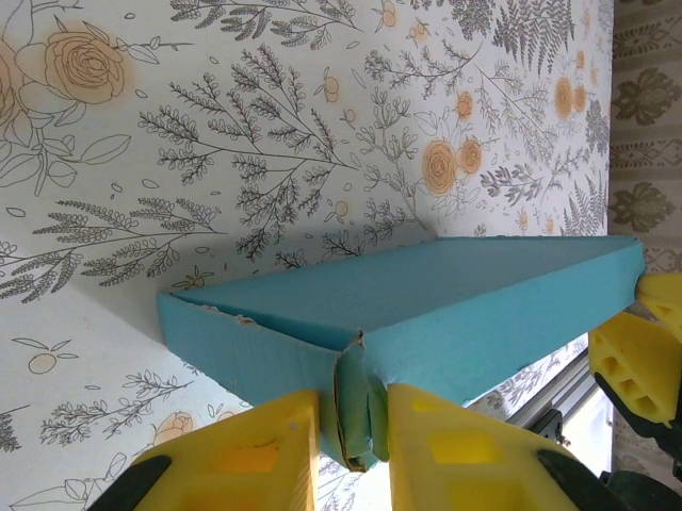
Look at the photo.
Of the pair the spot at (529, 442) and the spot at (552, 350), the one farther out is the spot at (552, 350).
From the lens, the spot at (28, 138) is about 149 millimeters away.
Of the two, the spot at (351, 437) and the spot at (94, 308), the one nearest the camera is the spot at (351, 437).
